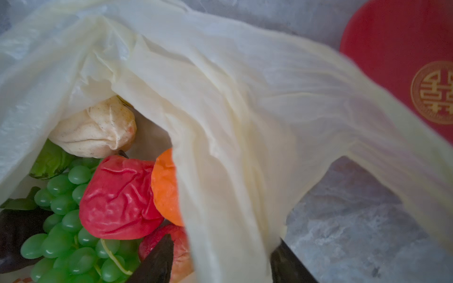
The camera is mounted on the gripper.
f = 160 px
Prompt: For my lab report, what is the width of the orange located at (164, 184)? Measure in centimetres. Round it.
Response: 2 cm

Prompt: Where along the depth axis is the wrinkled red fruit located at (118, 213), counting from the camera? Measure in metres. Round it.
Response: I'd say 0.12 m.

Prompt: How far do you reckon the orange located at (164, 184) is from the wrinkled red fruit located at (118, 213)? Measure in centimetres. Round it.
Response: That's roughly 4 cm.

